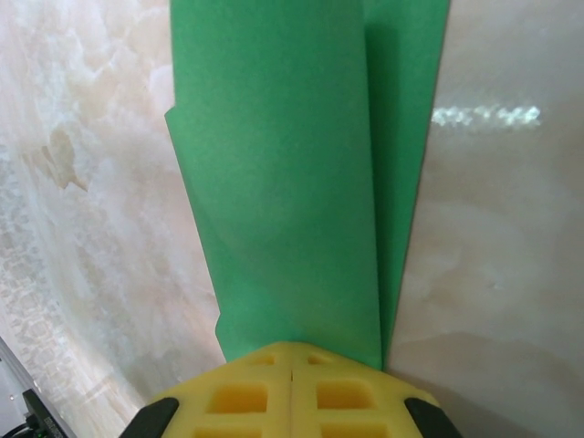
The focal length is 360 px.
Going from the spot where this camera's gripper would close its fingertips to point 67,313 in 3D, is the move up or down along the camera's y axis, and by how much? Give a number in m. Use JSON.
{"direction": "down", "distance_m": 0.024}

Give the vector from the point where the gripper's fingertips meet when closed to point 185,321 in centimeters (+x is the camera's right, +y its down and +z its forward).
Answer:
(-3.9, 0.0, 3.5)

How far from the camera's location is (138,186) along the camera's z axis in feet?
0.400

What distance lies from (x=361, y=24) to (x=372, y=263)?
43 mm

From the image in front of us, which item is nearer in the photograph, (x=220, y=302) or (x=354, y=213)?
(x=354, y=213)

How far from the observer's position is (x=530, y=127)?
4.9 centimetres

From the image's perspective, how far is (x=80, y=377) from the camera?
26.0 centimetres

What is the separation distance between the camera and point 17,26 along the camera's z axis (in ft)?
0.485

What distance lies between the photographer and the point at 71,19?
0.389ft

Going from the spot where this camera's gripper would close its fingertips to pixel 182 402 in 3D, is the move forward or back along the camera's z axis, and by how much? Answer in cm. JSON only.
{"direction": "back", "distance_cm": 3.1}

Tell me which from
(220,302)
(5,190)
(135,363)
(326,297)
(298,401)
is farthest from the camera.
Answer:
(5,190)

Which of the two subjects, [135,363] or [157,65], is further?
[135,363]

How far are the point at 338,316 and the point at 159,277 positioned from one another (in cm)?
7.8

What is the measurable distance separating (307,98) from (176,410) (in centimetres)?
6.3

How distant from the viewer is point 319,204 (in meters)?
0.078

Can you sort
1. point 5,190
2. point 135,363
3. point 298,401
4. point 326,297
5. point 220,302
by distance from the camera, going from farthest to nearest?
point 5,190 → point 135,363 → point 220,302 → point 326,297 → point 298,401

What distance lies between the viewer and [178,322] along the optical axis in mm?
132

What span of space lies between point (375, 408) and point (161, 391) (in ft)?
0.438

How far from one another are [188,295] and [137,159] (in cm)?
4.8

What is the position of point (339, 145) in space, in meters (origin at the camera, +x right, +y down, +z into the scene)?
(0.009, -0.015, 0.071)

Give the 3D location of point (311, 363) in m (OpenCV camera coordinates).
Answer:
(0.004, 0.030, 0.077)

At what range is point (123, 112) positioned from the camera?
11.4 centimetres

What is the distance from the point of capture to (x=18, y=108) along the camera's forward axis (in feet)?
0.576

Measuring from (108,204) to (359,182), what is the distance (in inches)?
4.44

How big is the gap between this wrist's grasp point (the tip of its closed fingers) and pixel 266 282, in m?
0.021

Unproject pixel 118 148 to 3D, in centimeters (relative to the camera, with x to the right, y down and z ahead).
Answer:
(-6.0, -2.6, 12.3)
